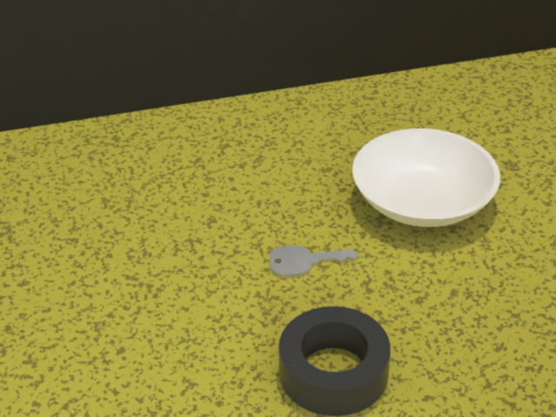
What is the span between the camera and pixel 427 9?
0.68m

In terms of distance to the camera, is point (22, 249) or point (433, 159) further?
point (433, 159)

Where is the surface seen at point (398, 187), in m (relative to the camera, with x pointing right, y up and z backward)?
(0.071, 0.013, -0.603)

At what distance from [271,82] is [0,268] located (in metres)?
0.23

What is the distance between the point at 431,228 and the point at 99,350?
19.8 centimetres

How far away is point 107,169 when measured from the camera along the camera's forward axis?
0.63m

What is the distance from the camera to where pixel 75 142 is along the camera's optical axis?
64.8 centimetres

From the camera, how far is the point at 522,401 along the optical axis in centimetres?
48.5

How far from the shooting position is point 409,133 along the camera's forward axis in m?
0.61

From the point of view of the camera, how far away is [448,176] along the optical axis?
0.61 m

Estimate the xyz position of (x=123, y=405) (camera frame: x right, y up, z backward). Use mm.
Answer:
(-73, -94, -487)

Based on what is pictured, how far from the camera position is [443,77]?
2.294 ft

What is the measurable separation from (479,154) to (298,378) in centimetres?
20.0

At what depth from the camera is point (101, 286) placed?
21.61 inches

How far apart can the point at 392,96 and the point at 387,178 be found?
0.09 metres

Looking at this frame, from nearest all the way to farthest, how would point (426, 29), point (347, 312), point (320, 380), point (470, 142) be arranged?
point (320, 380), point (347, 312), point (470, 142), point (426, 29)

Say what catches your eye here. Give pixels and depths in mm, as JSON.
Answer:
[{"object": "key", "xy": [302, 260], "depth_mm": 558}]

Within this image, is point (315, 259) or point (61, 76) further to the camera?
point (61, 76)
